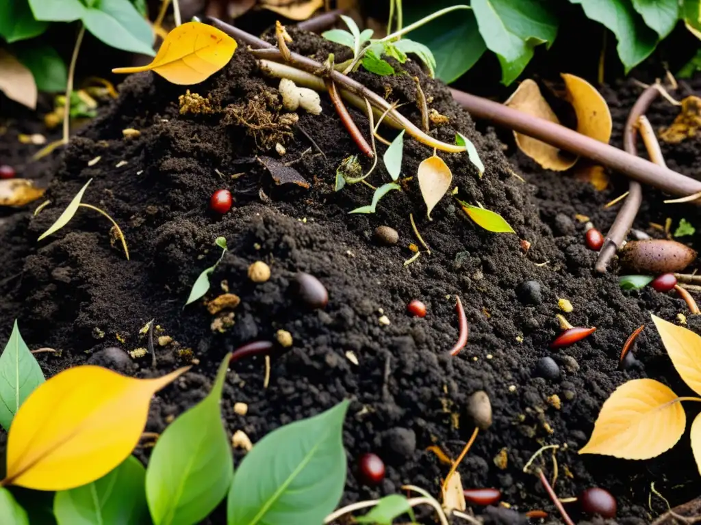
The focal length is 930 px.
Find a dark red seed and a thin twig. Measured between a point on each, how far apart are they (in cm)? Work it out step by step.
Dark red seed: at (572, 336), depth ≈ 38.7 cm
Thin twig: at (633, 185), depth ≈ 47.8 cm
Difference in the image plane ≈ 8.8 cm
Depth difference = 47.8 - 38.7 = 9.1 cm
Total distance = √(difference in the image plane² + depth difference²) = √(8.8² + 9.1²) = 12.7 cm
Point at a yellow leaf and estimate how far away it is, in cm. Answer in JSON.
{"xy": [78, 426], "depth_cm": 32.9}
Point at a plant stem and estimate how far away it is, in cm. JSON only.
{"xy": [70, 85], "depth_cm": 55.8}
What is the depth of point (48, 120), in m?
0.602
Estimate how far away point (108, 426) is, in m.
0.326
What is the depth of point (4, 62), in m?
0.550
